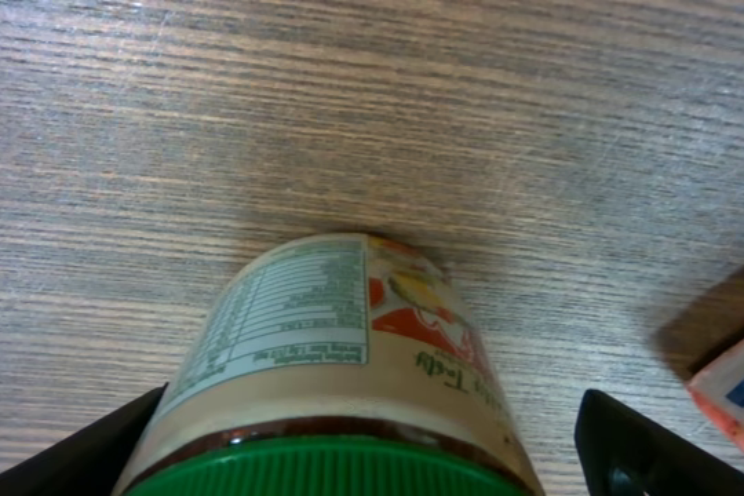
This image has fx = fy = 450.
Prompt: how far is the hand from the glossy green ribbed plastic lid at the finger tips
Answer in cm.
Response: 4.5

